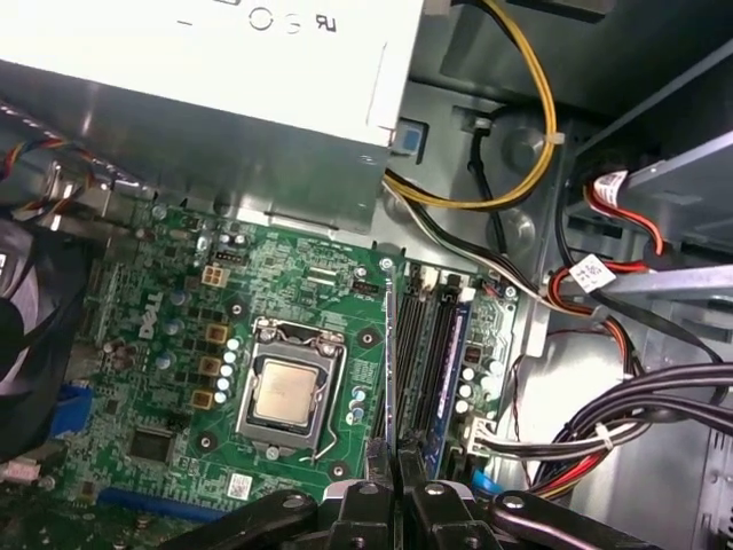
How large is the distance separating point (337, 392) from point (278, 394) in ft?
0.104

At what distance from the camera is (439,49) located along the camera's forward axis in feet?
0.791

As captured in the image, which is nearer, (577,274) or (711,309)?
(577,274)

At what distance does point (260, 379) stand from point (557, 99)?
0.755 feet

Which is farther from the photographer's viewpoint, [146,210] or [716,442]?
[716,442]

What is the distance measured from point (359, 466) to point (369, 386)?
0.045 m

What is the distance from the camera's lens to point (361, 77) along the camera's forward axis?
119 millimetres

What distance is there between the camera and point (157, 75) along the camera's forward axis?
11.8 centimetres

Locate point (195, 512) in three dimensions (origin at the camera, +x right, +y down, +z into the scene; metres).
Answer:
(-0.092, 0.125, 0.243)

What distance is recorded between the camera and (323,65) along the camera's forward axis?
11.9cm

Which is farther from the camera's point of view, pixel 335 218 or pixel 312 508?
pixel 335 218

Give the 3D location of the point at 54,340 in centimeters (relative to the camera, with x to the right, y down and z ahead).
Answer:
(-13.8, 2.6, 19.9)

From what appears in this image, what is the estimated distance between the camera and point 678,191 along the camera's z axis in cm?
20.0

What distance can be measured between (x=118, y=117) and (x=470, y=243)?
185mm

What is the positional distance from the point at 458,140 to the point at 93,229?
0.208 meters

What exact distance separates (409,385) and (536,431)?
0.088 metres

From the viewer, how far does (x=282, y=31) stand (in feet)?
0.390

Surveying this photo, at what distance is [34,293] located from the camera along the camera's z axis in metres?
0.186

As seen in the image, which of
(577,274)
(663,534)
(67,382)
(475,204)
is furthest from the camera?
(663,534)

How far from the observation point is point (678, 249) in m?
0.271

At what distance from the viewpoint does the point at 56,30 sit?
117mm

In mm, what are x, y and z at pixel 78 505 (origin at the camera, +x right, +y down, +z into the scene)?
(-144, 113, 226)

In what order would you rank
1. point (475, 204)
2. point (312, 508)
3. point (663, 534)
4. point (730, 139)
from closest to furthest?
point (312, 508) → point (730, 139) → point (475, 204) → point (663, 534)
